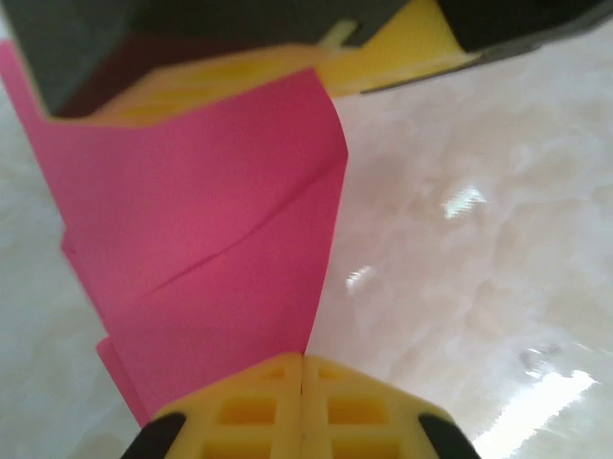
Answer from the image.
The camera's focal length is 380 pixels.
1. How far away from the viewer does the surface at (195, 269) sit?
142 millimetres.
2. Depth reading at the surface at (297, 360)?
84 millimetres.
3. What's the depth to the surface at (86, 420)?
133 millimetres.
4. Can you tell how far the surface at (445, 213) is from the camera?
142 millimetres.
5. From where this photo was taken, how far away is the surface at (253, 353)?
138 millimetres.
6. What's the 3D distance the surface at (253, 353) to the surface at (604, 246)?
137 millimetres.
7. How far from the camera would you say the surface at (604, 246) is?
139 millimetres.
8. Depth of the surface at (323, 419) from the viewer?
61 millimetres.
